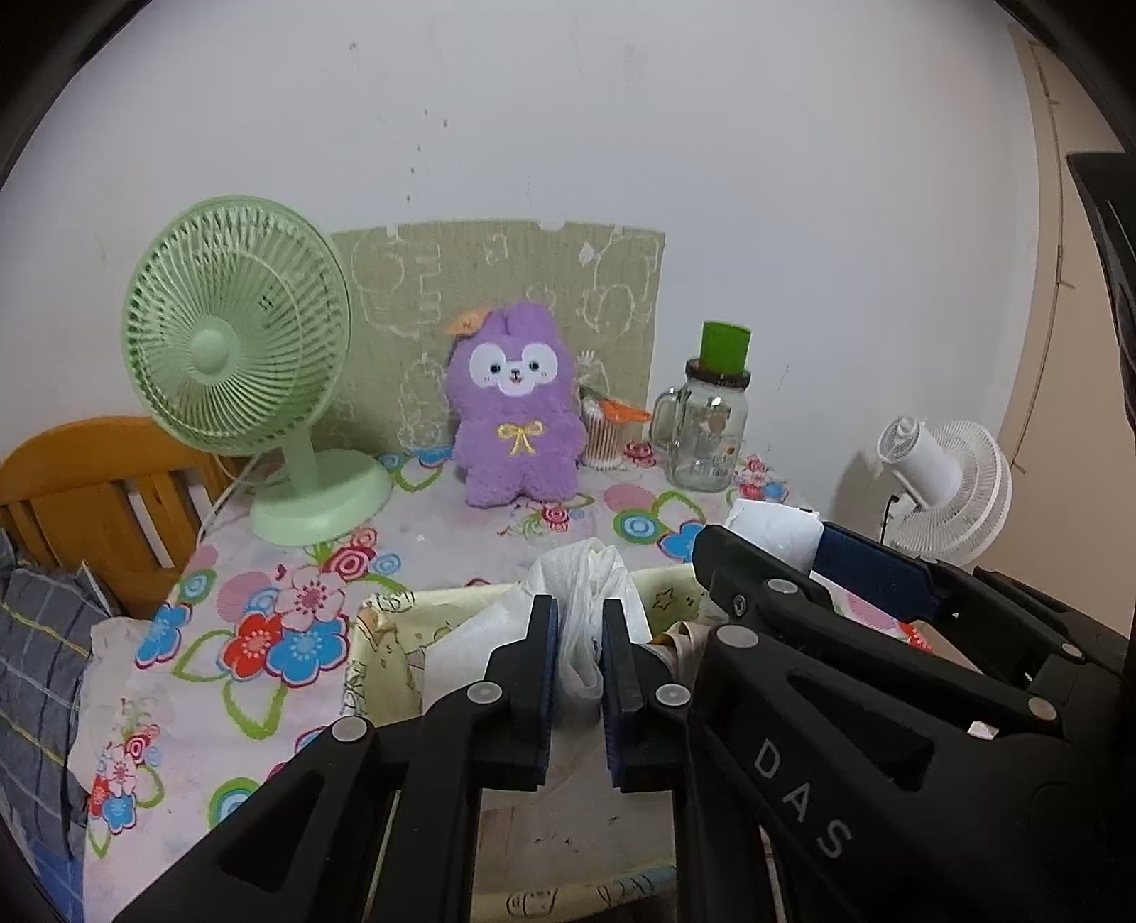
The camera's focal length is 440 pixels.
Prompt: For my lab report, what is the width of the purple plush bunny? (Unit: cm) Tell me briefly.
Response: Close to 11.9 centimetres.

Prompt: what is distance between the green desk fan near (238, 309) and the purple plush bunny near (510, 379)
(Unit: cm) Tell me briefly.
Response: I get 26.5 centimetres.

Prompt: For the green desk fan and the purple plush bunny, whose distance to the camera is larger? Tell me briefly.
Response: The more distant is the purple plush bunny.

